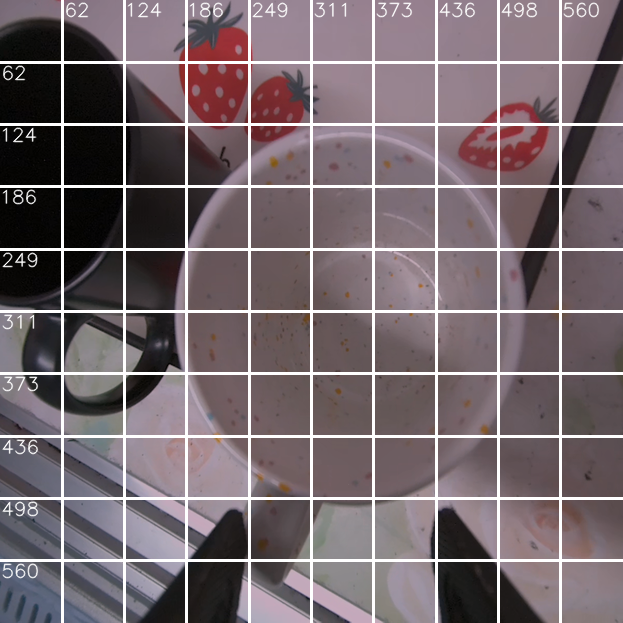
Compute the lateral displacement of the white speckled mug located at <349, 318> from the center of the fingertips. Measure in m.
Right: 0.007 meters.
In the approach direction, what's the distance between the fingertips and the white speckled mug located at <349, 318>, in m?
~0.083 meters.
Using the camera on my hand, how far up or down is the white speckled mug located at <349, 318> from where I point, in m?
Up: 0.020 meters.
